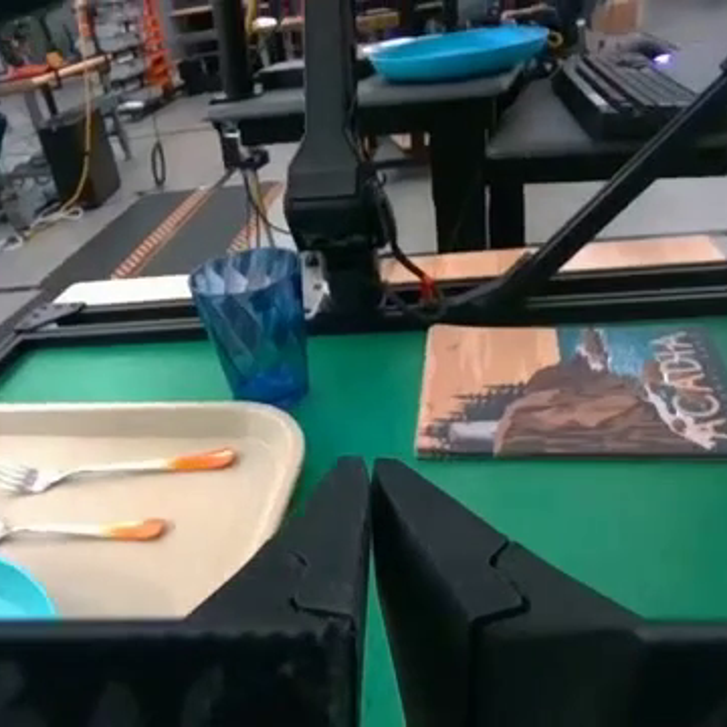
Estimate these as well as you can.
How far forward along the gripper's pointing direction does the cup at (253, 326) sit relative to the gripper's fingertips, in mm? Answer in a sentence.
The approach-axis offset between the TCP and the cup at (253, 326) is 385 mm.
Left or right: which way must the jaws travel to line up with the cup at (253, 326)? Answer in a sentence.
To center on the cup at (253, 326), the arm must translate left.
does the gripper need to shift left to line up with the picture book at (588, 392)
no
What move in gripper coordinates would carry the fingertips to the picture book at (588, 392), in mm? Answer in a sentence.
Move the gripper 192 mm to the right, 123 mm down and 347 mm forward.
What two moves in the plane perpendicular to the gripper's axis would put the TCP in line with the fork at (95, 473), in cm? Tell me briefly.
Go 17.7 cm to the left and 19.1 cm down.
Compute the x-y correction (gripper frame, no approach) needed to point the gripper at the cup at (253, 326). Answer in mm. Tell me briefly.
Shift 55 mm to the left and 84 mm down.
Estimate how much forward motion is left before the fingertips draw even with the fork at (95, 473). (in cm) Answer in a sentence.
Along where the gripper points, the separation between its tips and the fork at (95, 473) is 34.8 cm.
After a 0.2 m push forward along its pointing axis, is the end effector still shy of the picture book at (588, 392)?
yes
